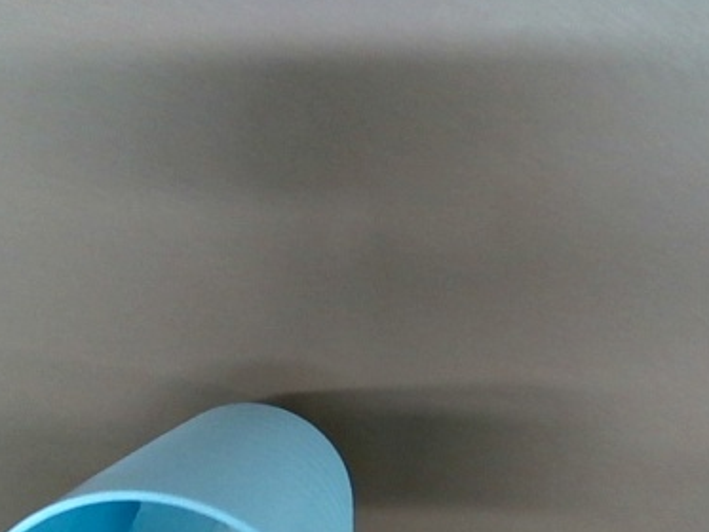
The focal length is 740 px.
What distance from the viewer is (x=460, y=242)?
0.626ft

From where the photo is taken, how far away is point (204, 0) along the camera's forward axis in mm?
188

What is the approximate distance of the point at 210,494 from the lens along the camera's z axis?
13.9 centimetres

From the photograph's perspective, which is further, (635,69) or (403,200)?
(403,200)

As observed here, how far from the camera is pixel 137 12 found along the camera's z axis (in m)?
0.192

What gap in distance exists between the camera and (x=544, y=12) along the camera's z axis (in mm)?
172

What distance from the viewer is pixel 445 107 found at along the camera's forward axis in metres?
0.182

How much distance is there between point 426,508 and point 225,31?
0.143 m

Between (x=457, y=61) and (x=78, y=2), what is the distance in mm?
97

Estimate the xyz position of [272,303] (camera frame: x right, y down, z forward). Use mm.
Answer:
(-23, 11, 207)

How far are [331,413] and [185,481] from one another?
0.074m

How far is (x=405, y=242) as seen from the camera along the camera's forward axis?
0.194m

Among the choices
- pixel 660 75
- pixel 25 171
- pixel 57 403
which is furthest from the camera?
pixel 57 403

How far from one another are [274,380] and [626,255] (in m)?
0.103

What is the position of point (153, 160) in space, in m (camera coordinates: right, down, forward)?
(-0.054, -0.028, 0.203)

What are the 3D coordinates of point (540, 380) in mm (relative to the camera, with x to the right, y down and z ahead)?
(51, 31, 196)

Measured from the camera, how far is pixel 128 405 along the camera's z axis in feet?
0.745

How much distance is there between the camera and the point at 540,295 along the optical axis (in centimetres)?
19.0

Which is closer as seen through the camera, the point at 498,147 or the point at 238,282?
the point at 498,147

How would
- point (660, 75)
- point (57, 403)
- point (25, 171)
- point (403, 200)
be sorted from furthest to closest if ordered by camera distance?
point (57, 403), point (25, 171), point (403, 200), point (660, 75)

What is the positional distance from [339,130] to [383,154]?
13 millimetres

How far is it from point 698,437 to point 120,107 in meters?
0.178

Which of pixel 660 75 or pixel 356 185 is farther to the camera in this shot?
pixel 356 185
